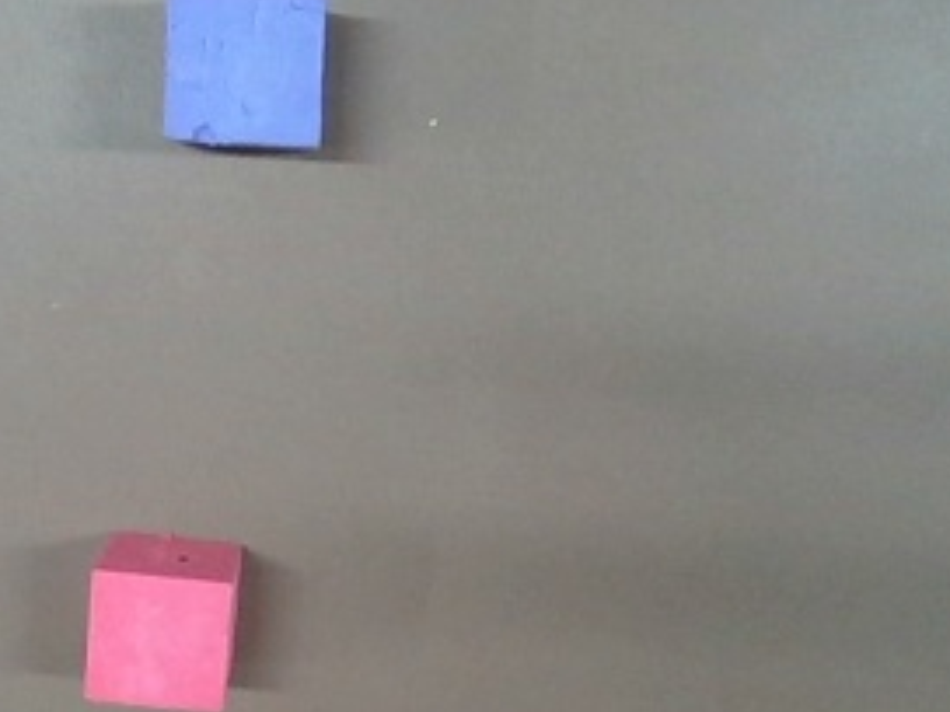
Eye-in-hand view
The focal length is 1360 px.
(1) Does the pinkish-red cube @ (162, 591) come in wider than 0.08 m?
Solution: Nope
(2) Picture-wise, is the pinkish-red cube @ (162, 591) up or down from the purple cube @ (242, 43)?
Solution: Down
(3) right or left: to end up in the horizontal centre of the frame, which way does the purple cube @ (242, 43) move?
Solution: Right
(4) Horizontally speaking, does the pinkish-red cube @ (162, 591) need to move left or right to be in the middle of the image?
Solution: Right
